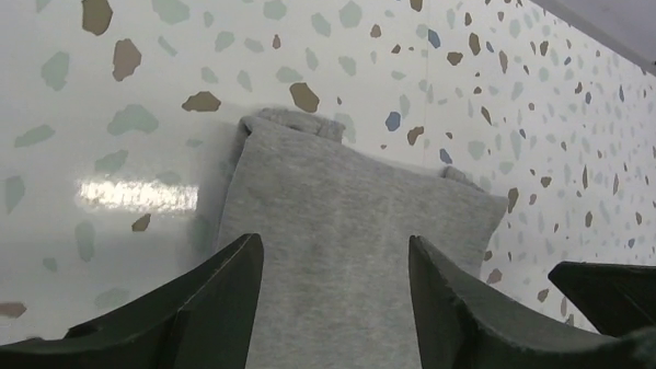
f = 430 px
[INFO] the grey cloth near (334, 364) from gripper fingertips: 122 mm.
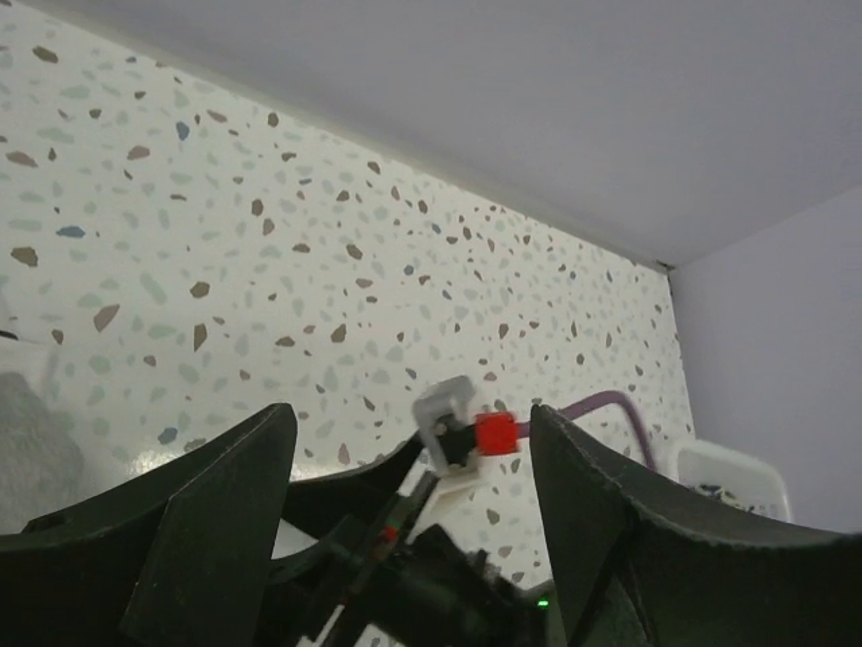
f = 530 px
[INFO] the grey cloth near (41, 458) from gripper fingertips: 371 mm.
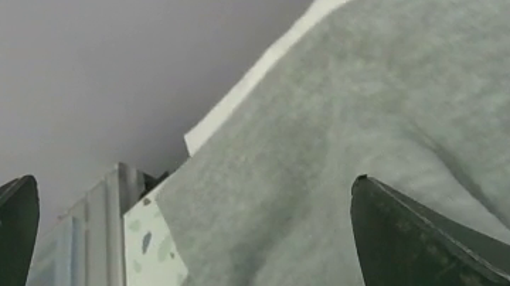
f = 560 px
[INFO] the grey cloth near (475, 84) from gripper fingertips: 80 mm.
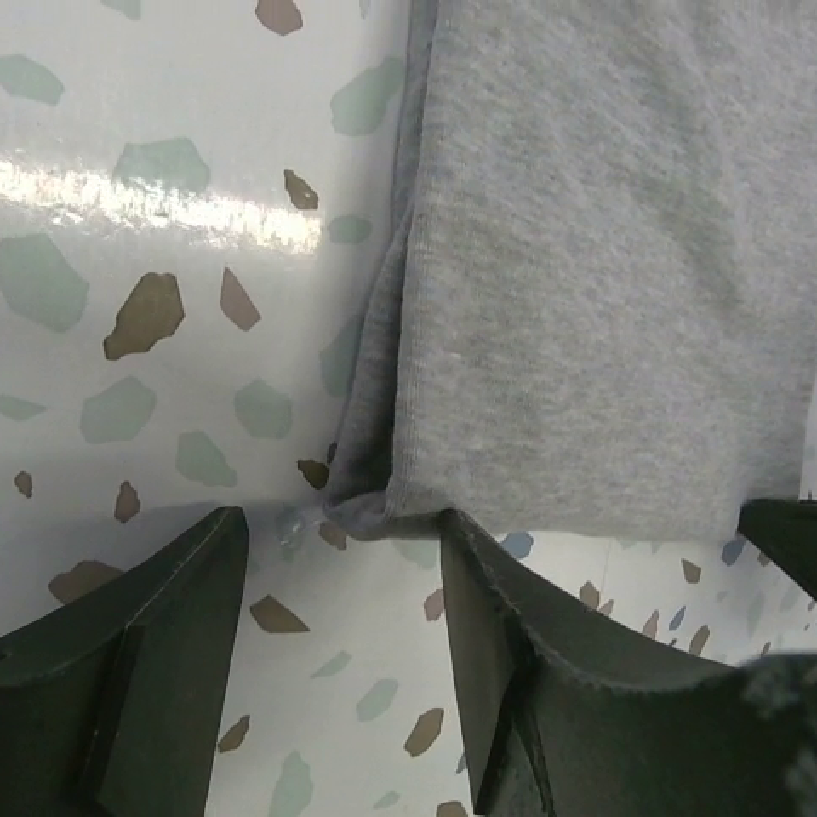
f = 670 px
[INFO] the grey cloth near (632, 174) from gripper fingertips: 121 mm.
